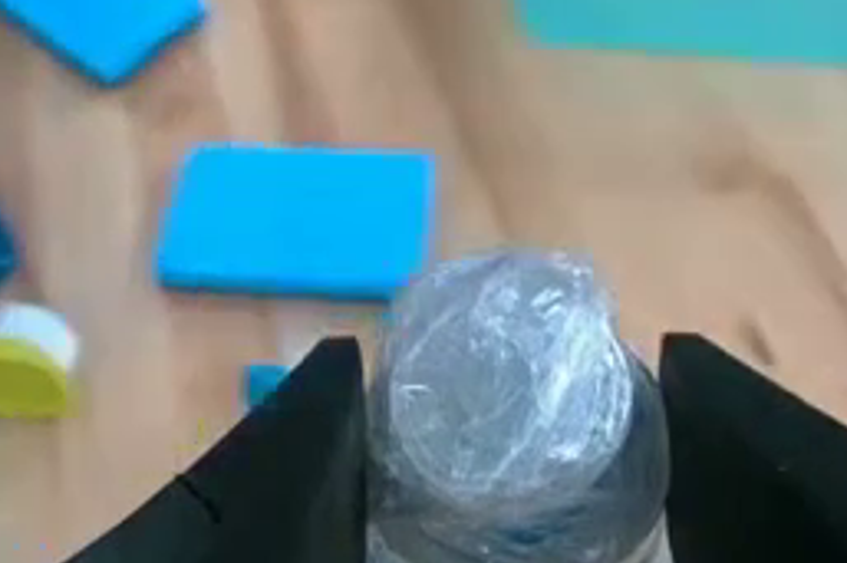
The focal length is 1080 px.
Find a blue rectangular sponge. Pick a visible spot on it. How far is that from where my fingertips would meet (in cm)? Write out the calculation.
Where the fingertips would meet: pixel (533, 403), depth ≈ 10.9 cm
Blue rectangular sponge: pixel (291, 218), depth ≈ 42.9 cm
Ahead = object depth - fingertip depth = 42.9 - 10.9 = 32.0 cm
Right of the fingertips ≈ -6.5 cm
Down from the fingertips ≈ -1.9 cm
Straight-line distance = √(ahead² + right² + down²) = √(32.0² + (-6.5)² + (-1.9)²) = 32.7 cm
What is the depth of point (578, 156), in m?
0.46
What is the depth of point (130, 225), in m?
0.45
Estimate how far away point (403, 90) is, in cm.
48.4
